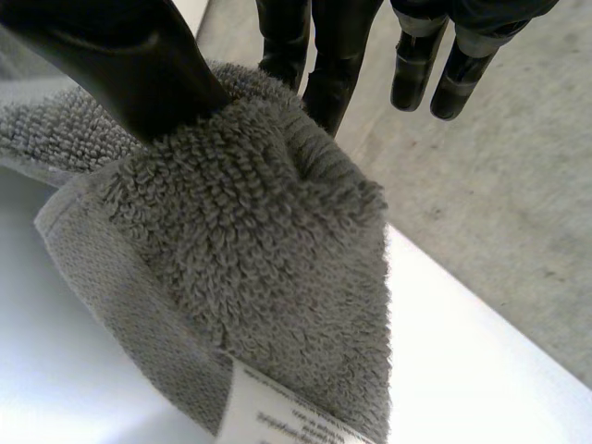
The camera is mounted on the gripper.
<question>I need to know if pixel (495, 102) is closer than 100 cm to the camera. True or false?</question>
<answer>True.</answer>
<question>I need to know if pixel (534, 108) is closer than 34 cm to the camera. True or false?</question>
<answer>False.</answer>
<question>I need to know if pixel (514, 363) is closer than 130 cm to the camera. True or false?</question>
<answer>True.</answer>
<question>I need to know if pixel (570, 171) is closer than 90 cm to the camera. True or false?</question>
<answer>True.</answer>
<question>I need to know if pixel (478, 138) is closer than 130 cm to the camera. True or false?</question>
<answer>True.</answer>
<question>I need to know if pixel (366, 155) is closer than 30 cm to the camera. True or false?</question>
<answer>False.</answer>
